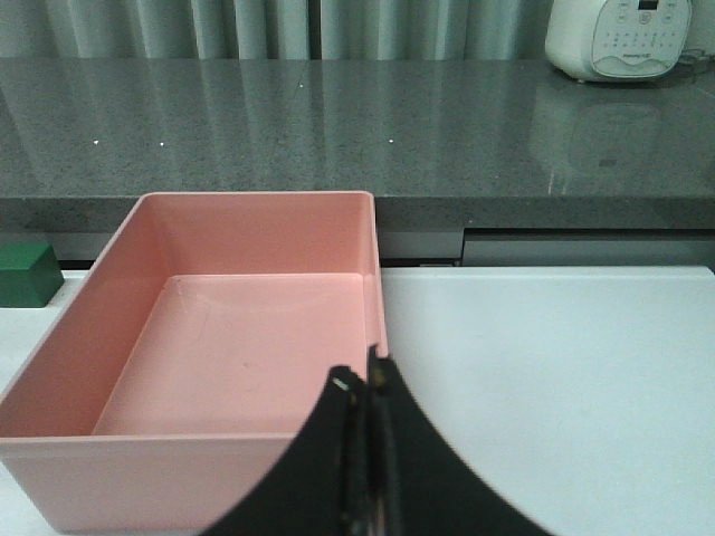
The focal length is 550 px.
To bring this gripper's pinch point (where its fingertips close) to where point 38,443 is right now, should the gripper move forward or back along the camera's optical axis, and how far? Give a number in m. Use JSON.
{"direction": "forward", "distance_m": 0.194}

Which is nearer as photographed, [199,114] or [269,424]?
[269,424]

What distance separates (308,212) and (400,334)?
6.24 inches

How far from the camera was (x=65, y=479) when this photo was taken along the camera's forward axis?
332 mm

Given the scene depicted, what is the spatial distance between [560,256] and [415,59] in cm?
64.4

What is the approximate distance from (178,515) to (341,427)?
0.326 meters

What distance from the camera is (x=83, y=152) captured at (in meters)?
0.685

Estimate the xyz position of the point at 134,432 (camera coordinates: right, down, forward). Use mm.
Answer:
(-172, 139, 434)

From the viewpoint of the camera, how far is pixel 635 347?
1.712ft

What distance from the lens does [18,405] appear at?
0.348 metres

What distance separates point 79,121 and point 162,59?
0.349 metres

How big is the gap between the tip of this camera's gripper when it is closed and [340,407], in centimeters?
2.5

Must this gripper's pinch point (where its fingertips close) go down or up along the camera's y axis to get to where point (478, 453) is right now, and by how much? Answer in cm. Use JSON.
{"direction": "down", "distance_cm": 12.0}

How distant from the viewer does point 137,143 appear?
2.334 ft

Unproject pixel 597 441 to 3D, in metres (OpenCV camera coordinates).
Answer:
(0.189, 0.145, 0.432)

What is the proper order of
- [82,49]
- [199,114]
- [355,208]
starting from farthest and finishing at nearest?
[82,49]
[199,114]
[355,208]

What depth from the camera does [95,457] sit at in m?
0.320

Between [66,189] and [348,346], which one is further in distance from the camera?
[66,189]

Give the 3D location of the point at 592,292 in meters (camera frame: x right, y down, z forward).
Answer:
(0.258, 0.040, 0.598)

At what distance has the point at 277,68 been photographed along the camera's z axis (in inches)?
40.68

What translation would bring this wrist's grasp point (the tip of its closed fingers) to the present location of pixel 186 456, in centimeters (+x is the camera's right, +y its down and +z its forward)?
(-10.0, 8.5, 20.4)

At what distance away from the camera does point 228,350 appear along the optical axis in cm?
51.4

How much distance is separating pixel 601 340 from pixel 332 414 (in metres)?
0.505

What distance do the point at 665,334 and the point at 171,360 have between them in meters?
0.470

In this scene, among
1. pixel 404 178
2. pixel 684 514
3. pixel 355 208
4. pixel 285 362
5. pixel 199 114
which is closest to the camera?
pixel 684 514

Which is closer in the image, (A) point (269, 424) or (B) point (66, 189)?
(A) point (269, 424)

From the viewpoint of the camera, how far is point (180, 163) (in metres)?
0.661
